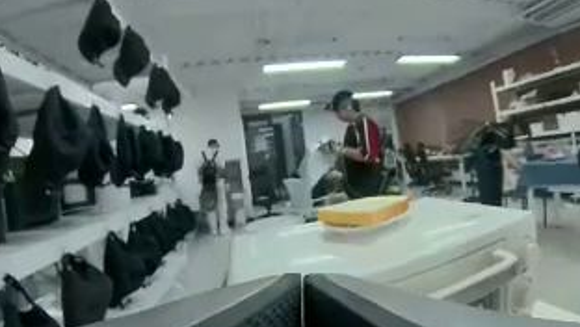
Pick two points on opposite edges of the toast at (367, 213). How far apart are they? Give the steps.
Actual size ≈ 15.0 cm
Edges: (318, 219), (410, 208)
Apparent size = √((410 - 318)² + (219 - 208)²) = 93 px
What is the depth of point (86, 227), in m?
0.73
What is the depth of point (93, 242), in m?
0.79
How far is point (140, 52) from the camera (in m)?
1.18
